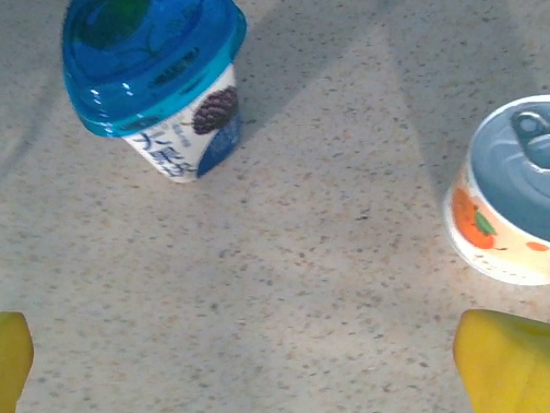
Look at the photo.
Input: Is the blue-lidded yogurt cup at x=152, y=39 beyond where the jaws end up after a 0.34 m advance along their pointing direction? Write 1 for yes and 0 for no.
Output: 0
Input: If the end effector should aim straight at the blue-lidded yogurt cup at x=152, y=39, what in-plane move is needed (m)? No need to be exact. Answer in a sentence.
Output: The offset is 0.04 m left and 0.04 m up.
